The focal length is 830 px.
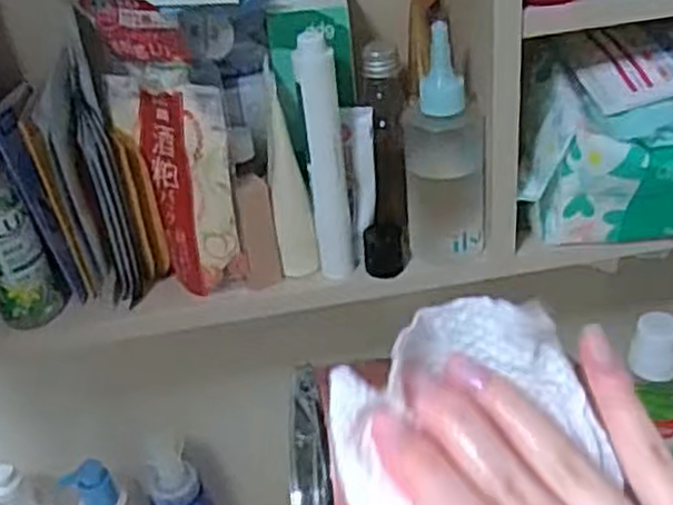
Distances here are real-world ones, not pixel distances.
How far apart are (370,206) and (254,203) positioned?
0.077 m

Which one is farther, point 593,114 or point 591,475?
point 593,114

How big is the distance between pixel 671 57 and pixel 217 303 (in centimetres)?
33.2

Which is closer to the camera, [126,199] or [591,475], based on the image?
[591,475]

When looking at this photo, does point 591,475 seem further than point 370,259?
No

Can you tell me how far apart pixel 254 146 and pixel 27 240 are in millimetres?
151

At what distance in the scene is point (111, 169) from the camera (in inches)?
20.00

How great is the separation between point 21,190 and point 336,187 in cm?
19.0

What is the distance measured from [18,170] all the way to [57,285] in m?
0.081

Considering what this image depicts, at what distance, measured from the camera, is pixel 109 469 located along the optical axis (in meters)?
0.714

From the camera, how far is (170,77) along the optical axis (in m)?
0.476

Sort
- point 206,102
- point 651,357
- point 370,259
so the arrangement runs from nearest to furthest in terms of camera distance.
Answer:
point 206,102 → point 370,259 → point 651,357

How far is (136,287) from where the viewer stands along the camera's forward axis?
1.795 feet

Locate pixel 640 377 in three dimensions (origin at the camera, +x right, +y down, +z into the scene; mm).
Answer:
(258, 106, 702)

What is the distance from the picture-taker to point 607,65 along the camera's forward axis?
519 millimetres

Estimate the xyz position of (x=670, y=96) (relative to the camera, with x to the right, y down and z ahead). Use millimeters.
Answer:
(201, -94, 497)

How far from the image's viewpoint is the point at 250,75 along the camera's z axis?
1.739 ft

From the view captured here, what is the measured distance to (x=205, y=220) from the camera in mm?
508

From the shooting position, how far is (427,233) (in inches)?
21.43

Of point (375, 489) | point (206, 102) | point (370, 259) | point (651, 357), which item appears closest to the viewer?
point (375, 489)

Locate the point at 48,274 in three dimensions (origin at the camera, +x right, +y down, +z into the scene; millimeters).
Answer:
(-183, 14, 524)

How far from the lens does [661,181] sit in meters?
0.493

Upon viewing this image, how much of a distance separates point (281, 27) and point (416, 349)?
298mm
